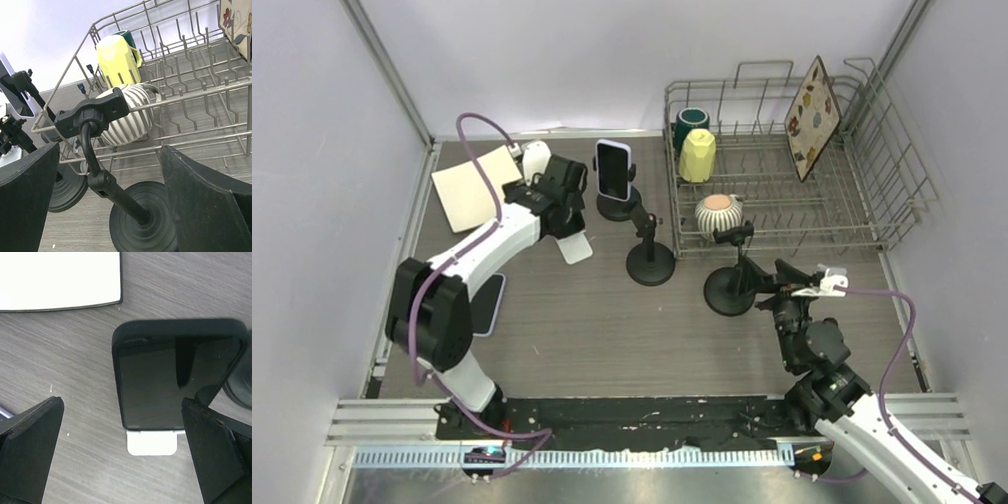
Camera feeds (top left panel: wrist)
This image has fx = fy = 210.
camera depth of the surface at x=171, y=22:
0.58 meters.
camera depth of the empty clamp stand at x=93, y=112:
0.19 meters.
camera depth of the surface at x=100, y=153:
0.43 meters.
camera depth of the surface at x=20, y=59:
0.71 meters.
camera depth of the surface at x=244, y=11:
0.39 meters.
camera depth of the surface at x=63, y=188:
0.37 meters.
